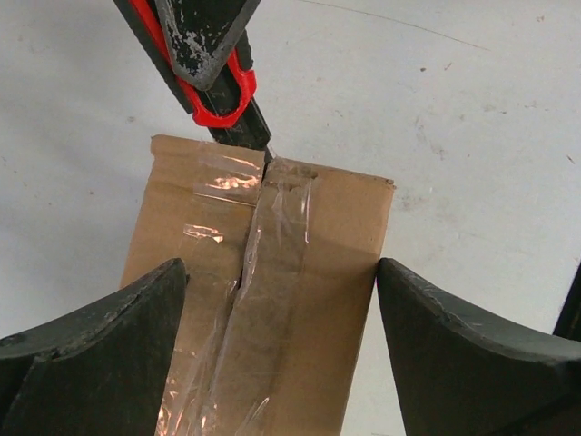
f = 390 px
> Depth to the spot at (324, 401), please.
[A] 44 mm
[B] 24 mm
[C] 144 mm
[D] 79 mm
C
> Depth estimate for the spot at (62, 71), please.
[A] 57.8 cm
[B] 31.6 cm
B
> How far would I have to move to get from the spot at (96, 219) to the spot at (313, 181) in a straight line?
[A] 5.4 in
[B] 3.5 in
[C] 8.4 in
C
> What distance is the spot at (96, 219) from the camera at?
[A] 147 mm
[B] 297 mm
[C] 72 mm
B
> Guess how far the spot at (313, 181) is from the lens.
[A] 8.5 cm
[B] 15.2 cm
B
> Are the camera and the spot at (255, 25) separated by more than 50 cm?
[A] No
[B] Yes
A
